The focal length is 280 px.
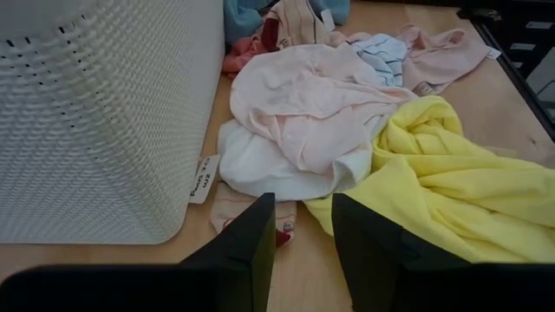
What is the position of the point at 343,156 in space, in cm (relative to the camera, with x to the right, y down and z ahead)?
(5.3, -0.2, 23.1)

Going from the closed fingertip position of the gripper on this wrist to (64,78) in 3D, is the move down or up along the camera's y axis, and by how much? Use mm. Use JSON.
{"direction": "up", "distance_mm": 50}

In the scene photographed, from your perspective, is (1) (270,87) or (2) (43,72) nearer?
(2) (43,72)

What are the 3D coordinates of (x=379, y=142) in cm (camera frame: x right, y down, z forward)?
(8.6, -1.4, 24.4)

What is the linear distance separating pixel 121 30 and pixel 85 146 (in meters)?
0.056

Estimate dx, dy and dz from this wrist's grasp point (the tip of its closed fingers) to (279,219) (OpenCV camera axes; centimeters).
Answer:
(-1.0, 3.5, 14.2)

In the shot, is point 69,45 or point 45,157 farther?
point 45,157

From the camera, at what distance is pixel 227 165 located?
0.856 feet

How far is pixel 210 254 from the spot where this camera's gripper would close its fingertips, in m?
0.054

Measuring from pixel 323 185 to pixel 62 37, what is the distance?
19.5 centimetres

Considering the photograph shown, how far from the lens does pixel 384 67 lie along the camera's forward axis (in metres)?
0.389

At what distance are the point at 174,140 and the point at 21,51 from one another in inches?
4.70

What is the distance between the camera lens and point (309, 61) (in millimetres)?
384

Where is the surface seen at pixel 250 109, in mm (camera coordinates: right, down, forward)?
(-32, -53, 301)

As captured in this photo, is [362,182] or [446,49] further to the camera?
[446,49]

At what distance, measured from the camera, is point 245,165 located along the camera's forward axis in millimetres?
257

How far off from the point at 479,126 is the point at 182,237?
368 millimetres

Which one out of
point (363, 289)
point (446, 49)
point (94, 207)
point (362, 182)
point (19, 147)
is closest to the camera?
point (363, 289)

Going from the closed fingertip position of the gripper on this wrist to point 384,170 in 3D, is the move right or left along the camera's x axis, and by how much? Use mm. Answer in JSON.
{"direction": "right", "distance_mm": 69}

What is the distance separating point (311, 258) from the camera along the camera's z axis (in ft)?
0.778

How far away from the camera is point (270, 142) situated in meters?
0.275

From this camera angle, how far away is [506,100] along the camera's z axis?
380mm

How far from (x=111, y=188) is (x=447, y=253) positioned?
0.547ft

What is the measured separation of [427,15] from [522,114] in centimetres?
30.0

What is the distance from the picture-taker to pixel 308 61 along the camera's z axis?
384 mm

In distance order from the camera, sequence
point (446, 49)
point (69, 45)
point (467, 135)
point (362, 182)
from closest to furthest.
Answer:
point (69, 45) → point (362, 182) → point (467, 135) → point (446, 49)

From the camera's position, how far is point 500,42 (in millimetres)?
598
